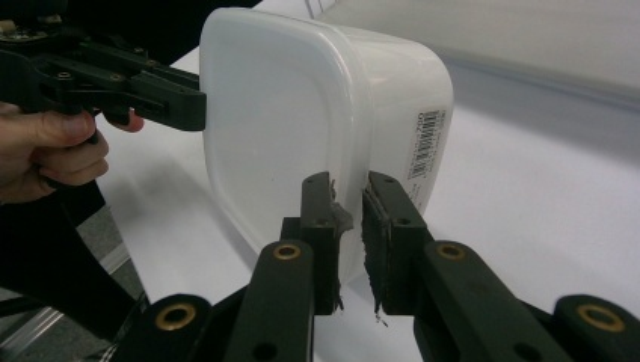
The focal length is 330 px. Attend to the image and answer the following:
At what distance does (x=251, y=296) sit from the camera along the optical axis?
58mm

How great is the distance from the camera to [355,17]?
1.149 feet

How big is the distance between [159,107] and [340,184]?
126 millimetres

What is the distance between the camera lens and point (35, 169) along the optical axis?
22.3cm

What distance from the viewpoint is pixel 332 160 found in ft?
0.376

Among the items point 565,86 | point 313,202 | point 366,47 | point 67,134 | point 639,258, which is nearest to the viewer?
point 313,202

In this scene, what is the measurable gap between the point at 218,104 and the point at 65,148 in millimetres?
114

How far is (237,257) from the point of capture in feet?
0.756

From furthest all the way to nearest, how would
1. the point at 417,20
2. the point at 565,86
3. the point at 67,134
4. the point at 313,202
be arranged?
the point at 417,20 → the point at 565,86 → the point at 67,134 → the point at 313,202

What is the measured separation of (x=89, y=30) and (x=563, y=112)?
316 mm

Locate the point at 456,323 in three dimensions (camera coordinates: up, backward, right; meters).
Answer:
(-0.025, -0.056, 0.024)

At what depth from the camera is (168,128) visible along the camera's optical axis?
361 mm

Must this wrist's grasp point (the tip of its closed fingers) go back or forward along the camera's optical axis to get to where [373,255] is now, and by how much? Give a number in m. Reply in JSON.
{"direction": "back", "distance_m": 0.025}

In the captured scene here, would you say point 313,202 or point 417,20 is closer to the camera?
point 313,202

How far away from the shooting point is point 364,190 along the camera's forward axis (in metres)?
0.103

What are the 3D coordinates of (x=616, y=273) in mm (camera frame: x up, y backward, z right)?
(-44, -154, 141)

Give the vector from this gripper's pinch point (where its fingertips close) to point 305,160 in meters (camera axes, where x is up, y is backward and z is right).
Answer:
(0.015, -0.030, -0.015)

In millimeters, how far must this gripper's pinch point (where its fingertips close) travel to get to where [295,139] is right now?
46

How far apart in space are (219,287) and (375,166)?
15.2 cm

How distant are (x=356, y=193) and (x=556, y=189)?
0.143 m

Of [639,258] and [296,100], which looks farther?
[639,258]

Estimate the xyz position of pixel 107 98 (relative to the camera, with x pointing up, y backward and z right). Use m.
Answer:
(0.045, -0.178, -0.116)

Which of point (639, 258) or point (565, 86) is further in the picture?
point (565, 86)

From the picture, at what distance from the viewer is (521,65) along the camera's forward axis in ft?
0.761

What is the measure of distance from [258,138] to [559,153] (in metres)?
0.181

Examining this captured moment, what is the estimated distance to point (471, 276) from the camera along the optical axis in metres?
0.064

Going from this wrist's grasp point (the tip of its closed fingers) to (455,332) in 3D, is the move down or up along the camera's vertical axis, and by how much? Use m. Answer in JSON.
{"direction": "down", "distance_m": 0.020}
